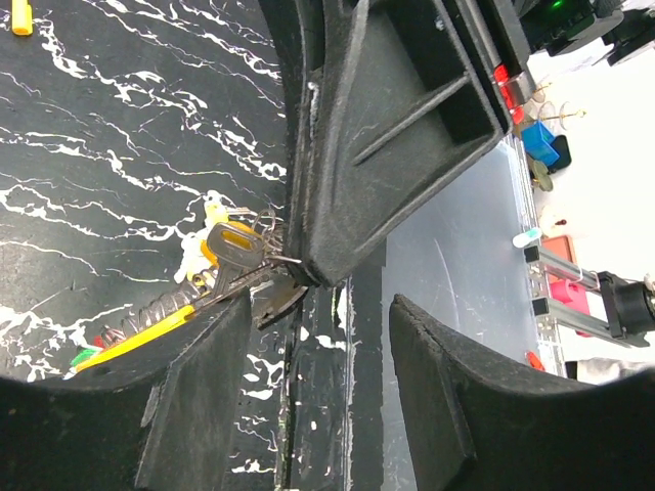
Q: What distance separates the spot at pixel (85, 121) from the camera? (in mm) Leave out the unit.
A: 374
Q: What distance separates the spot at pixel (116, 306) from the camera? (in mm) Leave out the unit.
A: 340
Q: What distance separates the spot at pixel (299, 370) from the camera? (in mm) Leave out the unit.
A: 425
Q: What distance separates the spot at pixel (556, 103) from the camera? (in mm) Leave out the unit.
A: 2420
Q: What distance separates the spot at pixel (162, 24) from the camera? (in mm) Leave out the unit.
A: 459
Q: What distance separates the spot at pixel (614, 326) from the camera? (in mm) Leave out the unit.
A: 867
